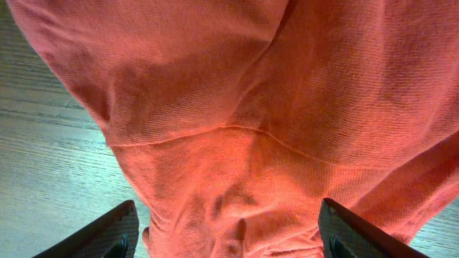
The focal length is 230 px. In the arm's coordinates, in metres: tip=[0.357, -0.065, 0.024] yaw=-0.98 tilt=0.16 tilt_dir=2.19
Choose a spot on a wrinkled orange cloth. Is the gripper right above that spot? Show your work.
Wrinkled orange cloth: pixel (271, 104)
Going straight down, the gripper lands at: (236, 174)
Gap right in the picture ≈ 0.015 m
Gap up in the picture ≈ 0.038 m
Picture right, in the arm's axes = (cos(yaw), sin(yaw)) = (cos(-0.98), sin(-0.98)) = (0.557, -0.830)
Picture up, in the arm's axes = (-sin(yaw), cos(yaw)) = (0.830, 0.557)
Move = gap right · picture right + gap up · picture up = 0.015 · (0.557, -0.830) + 0.038 · (0.830, 0.557) = (0.040, 0.009) m
Target = tip + move = (0.357, -0.065) + (0.040, 0.009) = (0.397, -0.056) m
Length of the move = √(0.040² + 0.009²) = 0.041 m
Lined up (within 0.02 m)? 0.041 ≥ 0.02, so no
